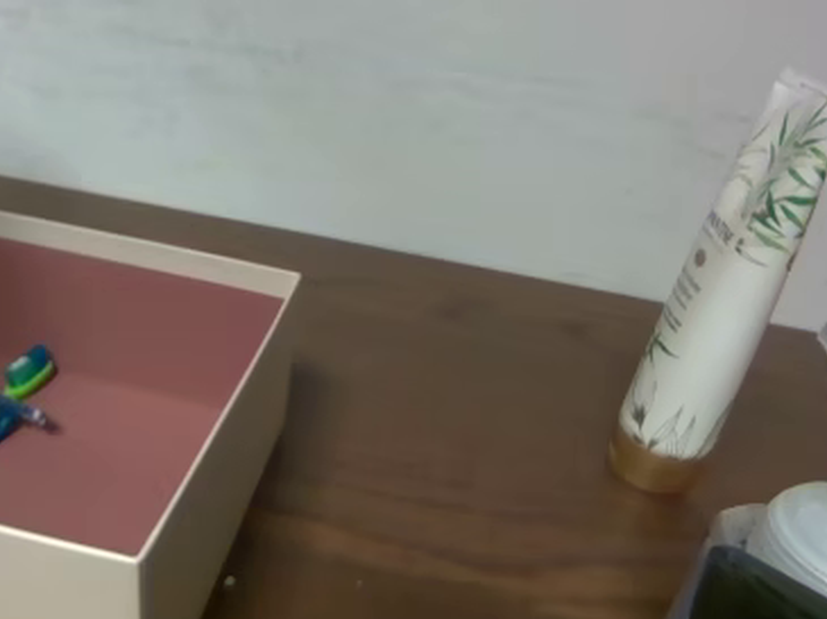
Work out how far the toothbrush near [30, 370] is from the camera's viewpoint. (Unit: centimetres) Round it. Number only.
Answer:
39
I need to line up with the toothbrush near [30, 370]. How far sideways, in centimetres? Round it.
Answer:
left 16
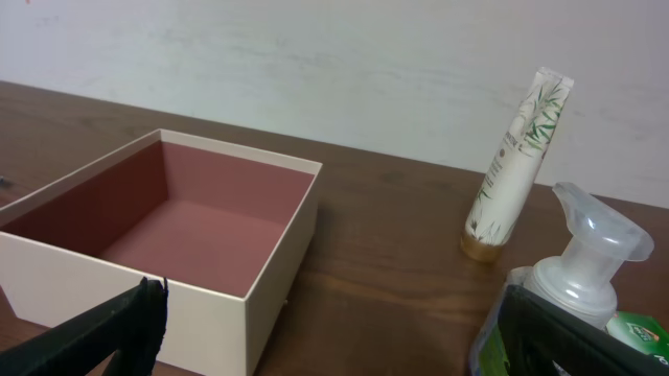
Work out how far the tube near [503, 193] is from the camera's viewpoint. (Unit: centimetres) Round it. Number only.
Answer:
34
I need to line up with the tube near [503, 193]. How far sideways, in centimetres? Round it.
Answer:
right 17
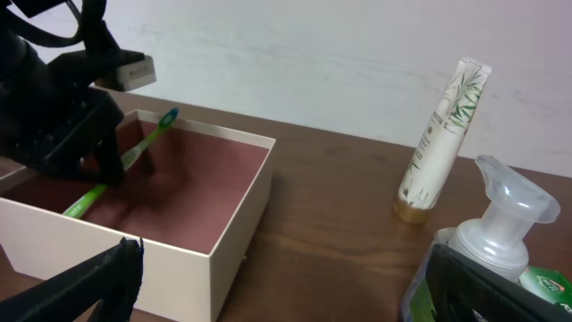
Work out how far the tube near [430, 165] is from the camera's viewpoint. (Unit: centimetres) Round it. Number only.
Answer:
34
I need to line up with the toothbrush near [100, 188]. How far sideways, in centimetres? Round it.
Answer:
left 18
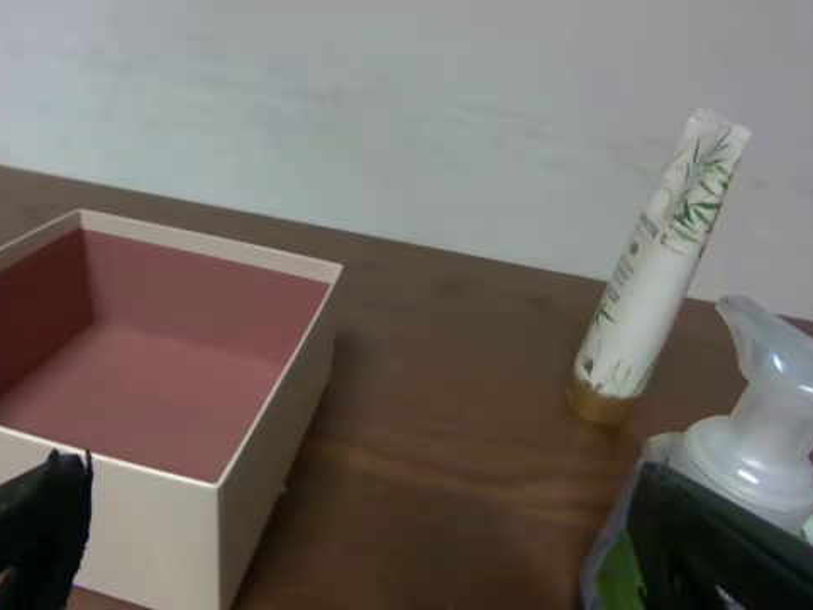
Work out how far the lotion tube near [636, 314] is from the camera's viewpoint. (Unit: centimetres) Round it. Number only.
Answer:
34
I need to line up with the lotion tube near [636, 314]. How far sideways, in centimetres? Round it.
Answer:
right 17
